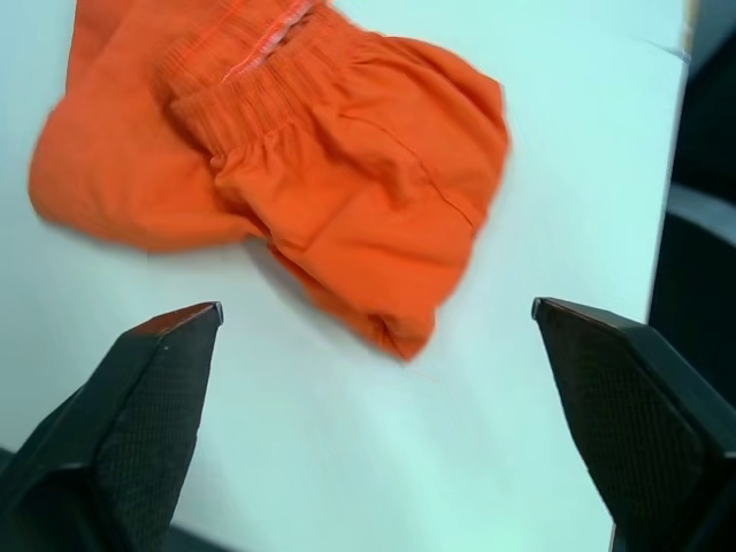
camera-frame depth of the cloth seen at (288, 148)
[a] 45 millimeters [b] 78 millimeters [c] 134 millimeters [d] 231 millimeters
[d] 231 millimeters
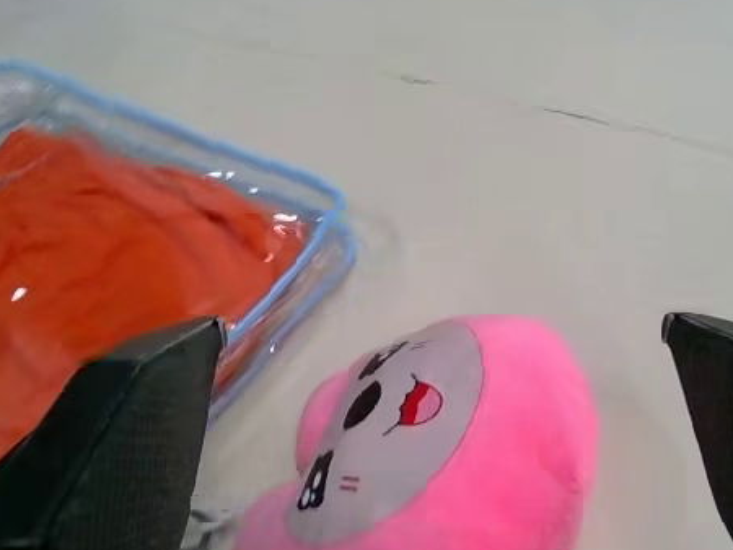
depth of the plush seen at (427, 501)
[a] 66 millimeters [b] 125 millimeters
[b] 125 millimeters
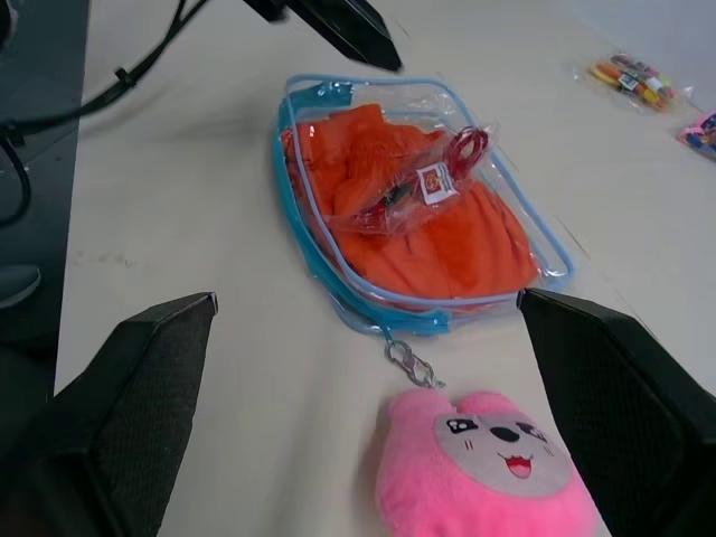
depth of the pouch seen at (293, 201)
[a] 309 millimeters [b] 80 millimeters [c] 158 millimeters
[a] 309 millimeters
